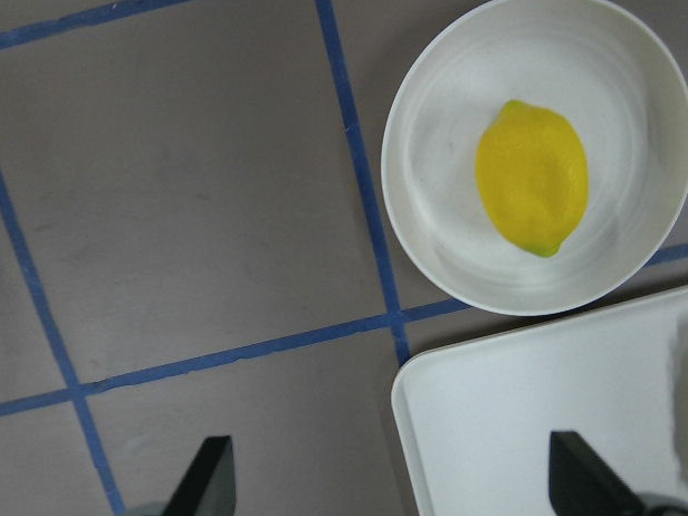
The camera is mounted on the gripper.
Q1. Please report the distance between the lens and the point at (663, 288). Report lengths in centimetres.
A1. 36.9

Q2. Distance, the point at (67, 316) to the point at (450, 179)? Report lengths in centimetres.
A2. 28.3

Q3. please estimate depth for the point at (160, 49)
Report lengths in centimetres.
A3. 33.1

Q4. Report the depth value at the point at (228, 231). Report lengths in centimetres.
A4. 35.7

